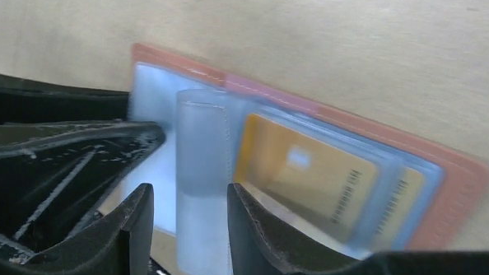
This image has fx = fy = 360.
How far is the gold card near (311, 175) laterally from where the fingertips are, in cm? My estimate is 5 cm right.
